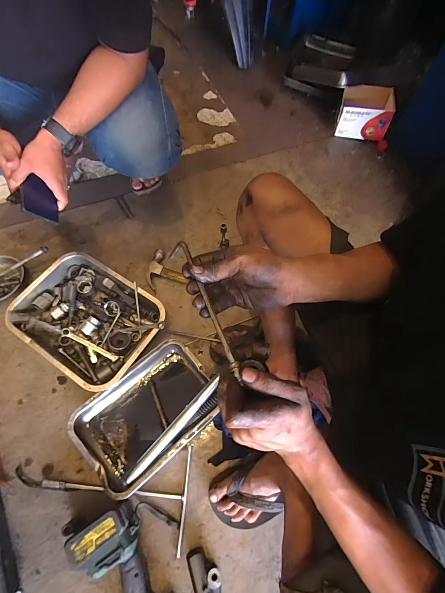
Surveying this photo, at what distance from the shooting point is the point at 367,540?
0.29 m

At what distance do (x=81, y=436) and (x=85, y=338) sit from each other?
0.23 meters

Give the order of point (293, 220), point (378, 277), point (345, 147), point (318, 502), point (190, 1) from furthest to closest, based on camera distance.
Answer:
point (190, 1), point (345, 147), point (293, 220), point (378, 277), point (318, 502)

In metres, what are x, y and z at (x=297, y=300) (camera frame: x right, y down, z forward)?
(0.094, 0.005, 0.360)

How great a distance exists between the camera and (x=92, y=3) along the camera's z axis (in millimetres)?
562

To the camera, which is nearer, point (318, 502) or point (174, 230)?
point (318, 502)

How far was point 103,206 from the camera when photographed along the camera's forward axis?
3.327ft

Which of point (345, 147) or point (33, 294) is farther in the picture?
point (345, 147)

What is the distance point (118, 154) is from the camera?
0.68 m

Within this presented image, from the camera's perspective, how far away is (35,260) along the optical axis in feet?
2.93

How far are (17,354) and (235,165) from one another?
0.93 m

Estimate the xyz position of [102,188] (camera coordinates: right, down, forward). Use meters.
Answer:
(-0.439, -0.395, 1.052)

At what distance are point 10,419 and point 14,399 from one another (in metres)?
0.04

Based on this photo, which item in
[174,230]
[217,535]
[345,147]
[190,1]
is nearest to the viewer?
[217,535]

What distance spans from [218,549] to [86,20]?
1.12 metres

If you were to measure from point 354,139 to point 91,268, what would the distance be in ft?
3.65

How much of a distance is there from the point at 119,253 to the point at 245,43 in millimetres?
1513

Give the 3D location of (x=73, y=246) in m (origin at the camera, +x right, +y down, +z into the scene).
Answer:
(-0.476, -0.159, 0.920)

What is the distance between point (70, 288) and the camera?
815 mm

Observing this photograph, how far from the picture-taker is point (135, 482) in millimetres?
607

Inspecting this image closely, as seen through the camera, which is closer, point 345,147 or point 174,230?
point 174,230

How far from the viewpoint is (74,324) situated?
2.575 ft

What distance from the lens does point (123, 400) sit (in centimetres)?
71.3
